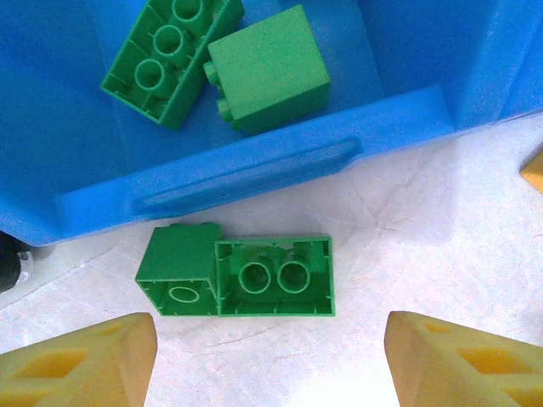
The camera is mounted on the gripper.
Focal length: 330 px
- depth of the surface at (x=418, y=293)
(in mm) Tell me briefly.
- It's roughly 149 millimetres from the lens.
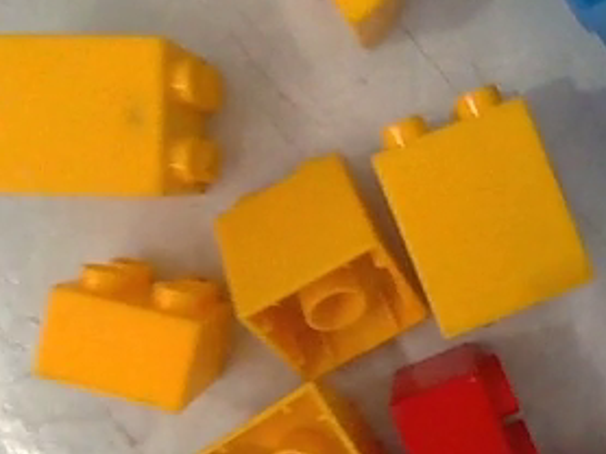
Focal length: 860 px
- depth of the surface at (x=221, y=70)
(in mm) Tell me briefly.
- It's roughly 201 millimetres from the lens.
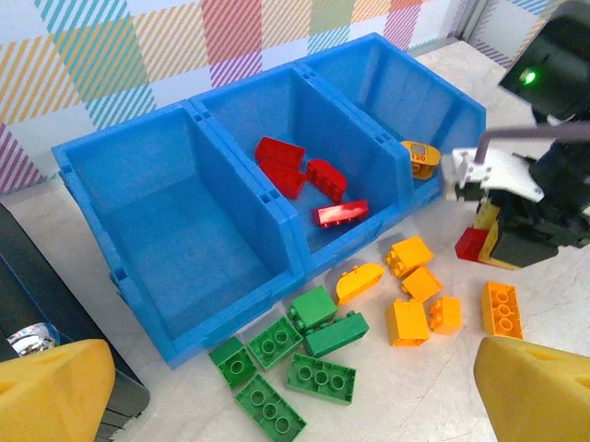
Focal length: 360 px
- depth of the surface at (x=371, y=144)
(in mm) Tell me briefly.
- It's roughly 409 millimetres from the lens.
